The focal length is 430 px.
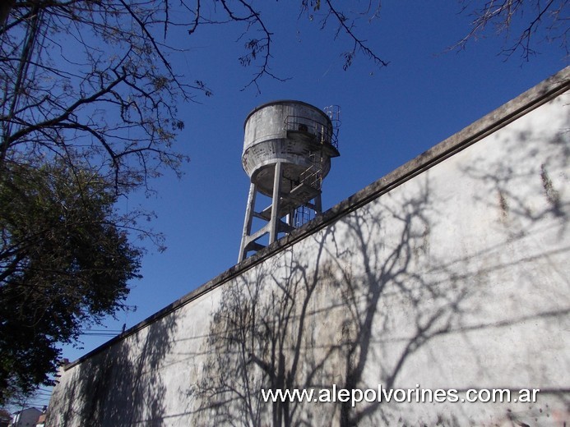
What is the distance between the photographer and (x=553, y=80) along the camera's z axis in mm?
3631

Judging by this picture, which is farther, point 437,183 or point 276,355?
point 276,355

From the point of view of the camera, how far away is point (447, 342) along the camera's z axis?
3787mm

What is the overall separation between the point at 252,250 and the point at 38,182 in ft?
24.1

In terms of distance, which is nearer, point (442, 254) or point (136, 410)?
point (442, 254)

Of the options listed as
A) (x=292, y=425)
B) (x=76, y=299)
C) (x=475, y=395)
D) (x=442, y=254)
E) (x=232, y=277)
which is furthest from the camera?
(x=76, y=299)

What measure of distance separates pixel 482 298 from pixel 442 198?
1120 mm

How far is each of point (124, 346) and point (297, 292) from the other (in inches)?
300

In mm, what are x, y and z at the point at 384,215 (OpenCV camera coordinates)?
(1153, 24, 5012)

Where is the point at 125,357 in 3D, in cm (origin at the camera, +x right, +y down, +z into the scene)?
(-417, 377, 1130)

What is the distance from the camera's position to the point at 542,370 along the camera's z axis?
3.09 meters

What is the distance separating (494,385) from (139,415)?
8264 mm

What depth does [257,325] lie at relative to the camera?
6648 millimetres

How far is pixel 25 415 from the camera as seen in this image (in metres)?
44.7

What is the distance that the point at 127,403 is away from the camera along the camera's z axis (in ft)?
33.4

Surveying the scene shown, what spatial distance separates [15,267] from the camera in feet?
26.9

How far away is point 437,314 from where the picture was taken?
3949mm

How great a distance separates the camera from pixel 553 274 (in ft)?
10.6

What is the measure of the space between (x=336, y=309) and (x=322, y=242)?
1.06 m

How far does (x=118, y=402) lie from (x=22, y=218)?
203 inches

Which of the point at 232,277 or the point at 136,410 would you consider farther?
the point at 136,410

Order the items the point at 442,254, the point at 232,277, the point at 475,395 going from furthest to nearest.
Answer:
1. the point at 232,277
2. the point at 442,254
3. the point at 475,395

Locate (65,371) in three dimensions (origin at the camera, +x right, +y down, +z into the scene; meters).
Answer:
(-8.59, 6.19, 16.92)
